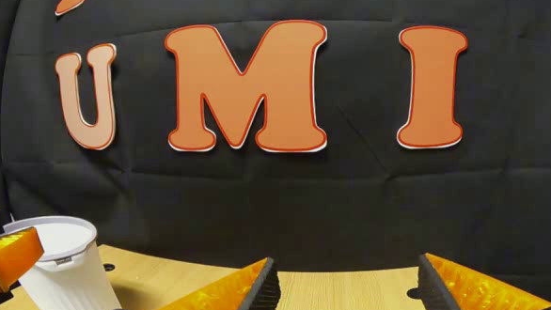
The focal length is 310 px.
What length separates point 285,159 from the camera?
0.59 metres

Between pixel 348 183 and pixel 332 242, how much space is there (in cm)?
15.0

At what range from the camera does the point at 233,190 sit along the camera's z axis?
24.60 inches

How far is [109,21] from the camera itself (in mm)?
656

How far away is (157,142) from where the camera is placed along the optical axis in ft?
2.11

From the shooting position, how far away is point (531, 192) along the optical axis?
0.52 metres

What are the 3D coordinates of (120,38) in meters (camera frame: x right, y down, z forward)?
(-0.394, -0.313, 0.644)

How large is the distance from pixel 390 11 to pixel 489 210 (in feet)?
1.77

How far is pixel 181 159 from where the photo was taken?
636 mm

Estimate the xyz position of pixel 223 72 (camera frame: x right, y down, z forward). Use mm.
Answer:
(-106, -182, 586)

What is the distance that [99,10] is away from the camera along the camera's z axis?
661 mm

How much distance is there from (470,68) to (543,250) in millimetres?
545

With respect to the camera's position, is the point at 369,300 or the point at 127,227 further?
the point at 127,227

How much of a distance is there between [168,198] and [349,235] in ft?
1.32

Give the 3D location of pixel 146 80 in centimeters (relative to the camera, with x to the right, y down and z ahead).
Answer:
(-29.4, -18.4, 63.2)

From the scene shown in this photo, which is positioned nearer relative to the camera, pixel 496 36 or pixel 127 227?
pixel 496 36

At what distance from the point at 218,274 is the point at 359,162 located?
412 mm

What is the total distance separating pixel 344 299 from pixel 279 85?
0.47 m

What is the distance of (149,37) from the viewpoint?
2.046ft

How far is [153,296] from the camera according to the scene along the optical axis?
0.51 m
